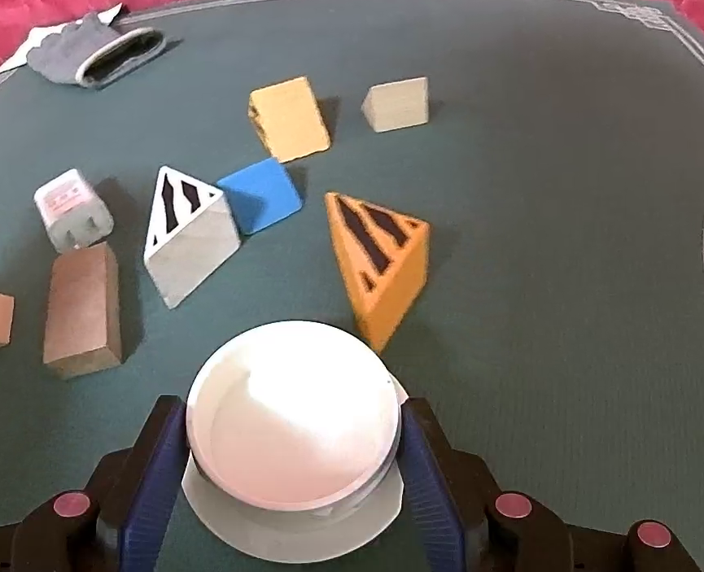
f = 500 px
The camera sees the spot at pixel x=278, y=253 at a depth of 0.203 m.
The camera sees the spot at pixel x=347, y=389 at a depth of 0.117 m.
The camera sees the spot at pixel x=536, y=323 at a depth of 0.170 m.
The camera sees the spot at pixel x=163, y=4 at a depth of 0.490 m.
The camera sees the spot at pixel x=290, y=369 at a depth of 0.124 m.
The camera sees the spot at pixel x=288, y=431 at a depth of 0.114 m.
The z-distance from the camera to the spot at pixel x=380, y=57 is 0.321 m.
distance from the spot at pixel x=278, y=253 to the spot at pixel x=536, y=323 is roughly 0.104 m
